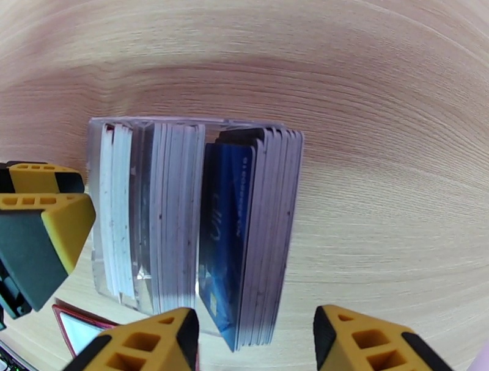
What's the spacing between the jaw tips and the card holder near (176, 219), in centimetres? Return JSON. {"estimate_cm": 5.0}
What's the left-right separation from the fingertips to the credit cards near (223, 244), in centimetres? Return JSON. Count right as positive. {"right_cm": -1.4}
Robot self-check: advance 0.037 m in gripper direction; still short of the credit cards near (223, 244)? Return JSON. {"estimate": false}
